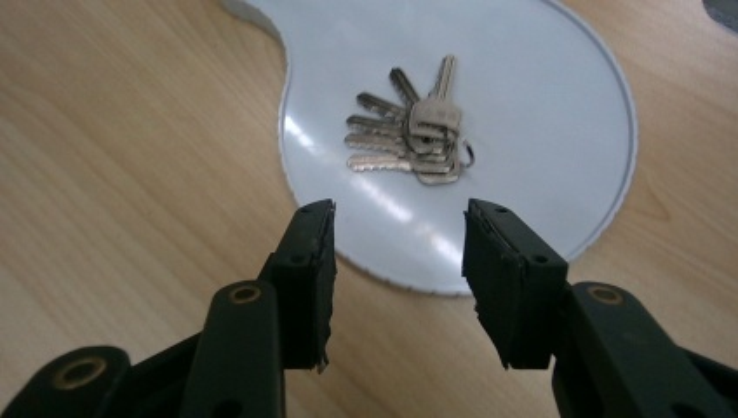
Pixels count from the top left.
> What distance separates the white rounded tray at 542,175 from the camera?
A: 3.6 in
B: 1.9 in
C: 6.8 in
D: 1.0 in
C
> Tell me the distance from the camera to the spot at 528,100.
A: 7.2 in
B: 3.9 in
A
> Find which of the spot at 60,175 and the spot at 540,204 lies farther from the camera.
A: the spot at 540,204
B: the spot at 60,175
B
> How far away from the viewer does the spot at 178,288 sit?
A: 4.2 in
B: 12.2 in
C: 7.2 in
C
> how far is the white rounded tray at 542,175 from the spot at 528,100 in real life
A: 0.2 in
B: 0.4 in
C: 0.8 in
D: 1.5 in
D
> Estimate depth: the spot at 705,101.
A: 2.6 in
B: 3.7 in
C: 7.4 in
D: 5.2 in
C
